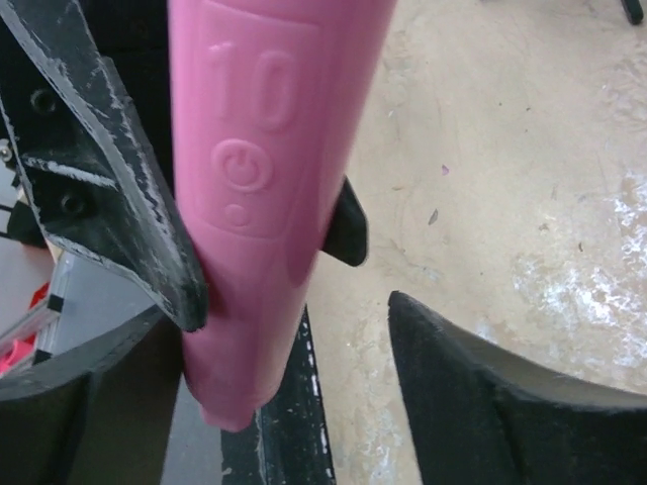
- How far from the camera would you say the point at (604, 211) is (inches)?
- Roughly 11.9in.
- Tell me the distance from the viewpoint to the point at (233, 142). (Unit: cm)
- Its depth is about 7.2cm.
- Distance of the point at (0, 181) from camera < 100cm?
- No
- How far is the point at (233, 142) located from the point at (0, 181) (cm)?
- They're about 303.6cm apart.
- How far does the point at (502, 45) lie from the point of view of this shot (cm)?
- Roughly 41.9cm.
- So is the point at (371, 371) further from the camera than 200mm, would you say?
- Yes
